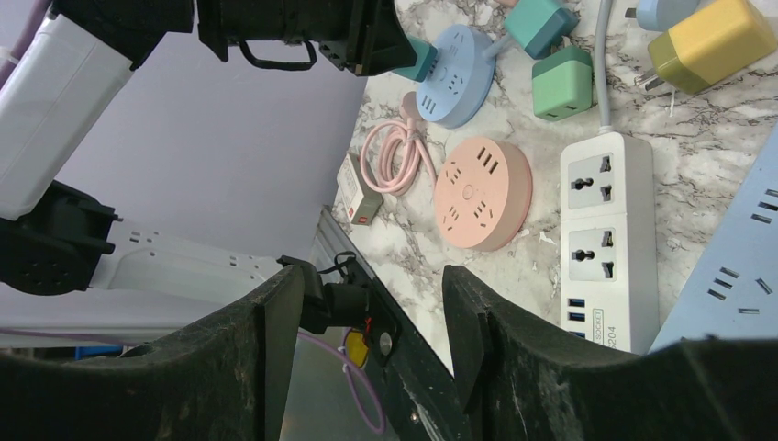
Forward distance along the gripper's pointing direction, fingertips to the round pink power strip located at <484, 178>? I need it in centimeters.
approx. 18.2 cm
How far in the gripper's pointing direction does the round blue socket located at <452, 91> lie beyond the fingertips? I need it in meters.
approx. 0.292 m
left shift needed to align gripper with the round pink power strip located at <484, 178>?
no
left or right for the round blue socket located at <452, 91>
right
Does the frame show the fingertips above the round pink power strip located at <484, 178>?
no
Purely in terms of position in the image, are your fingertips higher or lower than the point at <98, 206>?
lower
